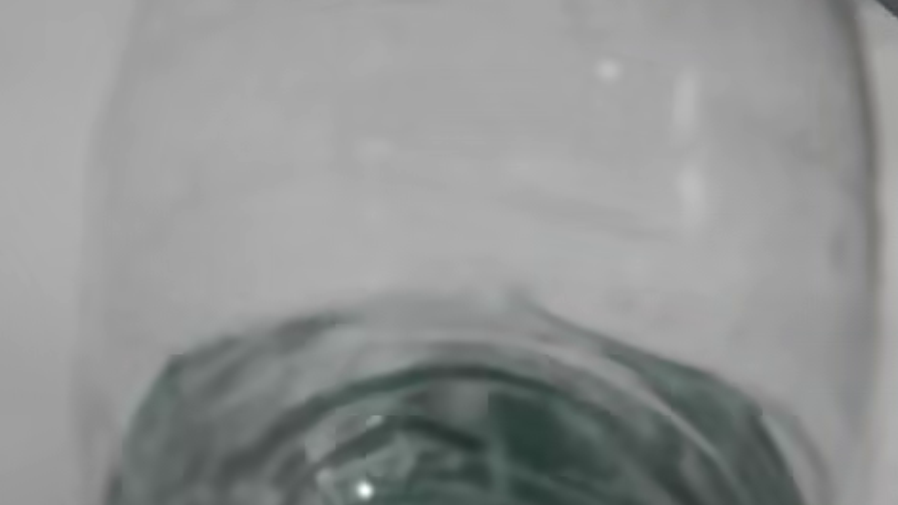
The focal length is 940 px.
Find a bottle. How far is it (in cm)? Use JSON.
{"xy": [479, 286], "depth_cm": 28.8}
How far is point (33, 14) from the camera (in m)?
0.484
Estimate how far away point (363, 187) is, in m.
0.334
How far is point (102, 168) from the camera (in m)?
0.339
